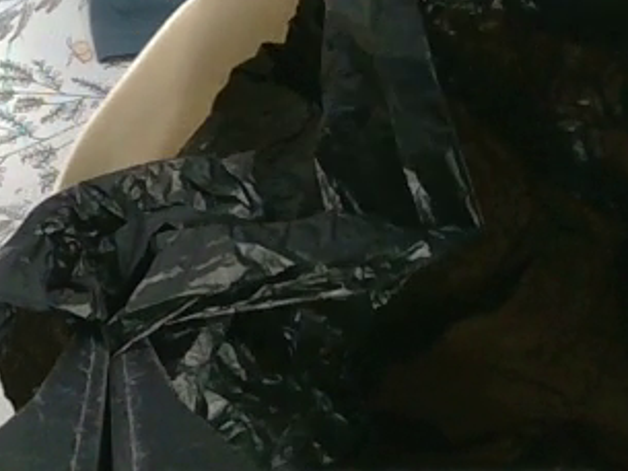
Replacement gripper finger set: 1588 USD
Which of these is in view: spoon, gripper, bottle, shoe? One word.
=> Gripper
Say the depth of the surface at x=427, y=114. Use inches.
=> 7.5
Is the round cream-beige plastic trash bin at x=219, y=33 at less than 4 inches from the camera?
=> No.
How far away from the viewer does the surface at x=620, y=54 sit, in inches?
=> 9.0
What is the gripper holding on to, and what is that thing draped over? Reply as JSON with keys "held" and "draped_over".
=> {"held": "black plastic bag", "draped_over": "rim of a cream-beige container"}
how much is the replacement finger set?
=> 1588 USD
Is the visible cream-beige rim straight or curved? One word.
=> Curved
